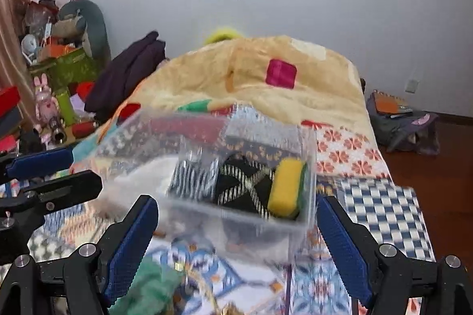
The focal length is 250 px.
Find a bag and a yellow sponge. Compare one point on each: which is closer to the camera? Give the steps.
Bag: at (399, 120), depth ≈ 115.4 cm
Yellow sponge: at (287, 182), depth ≈ 25.3 cm
Compare the depths: 25.3 < 115.4
Closer to the camera: yellow sponge
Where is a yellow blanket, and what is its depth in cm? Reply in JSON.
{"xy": [263, 80], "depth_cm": 70.4}
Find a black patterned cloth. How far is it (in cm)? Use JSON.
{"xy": [243, 188], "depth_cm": 26.2}
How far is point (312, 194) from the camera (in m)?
0.221
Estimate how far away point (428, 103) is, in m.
1.421
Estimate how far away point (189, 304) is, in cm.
19.7
